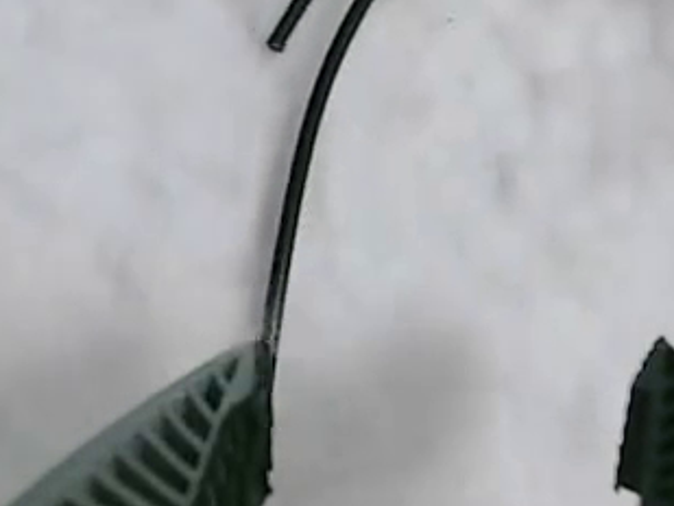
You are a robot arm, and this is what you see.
Along the camera's viewing axis, point (382, 153) is 154 mm out.
In this image, the depth of point (426, 500) is roughly 143 mm.
The camera is separated from point (289, 35) by 159 mm.
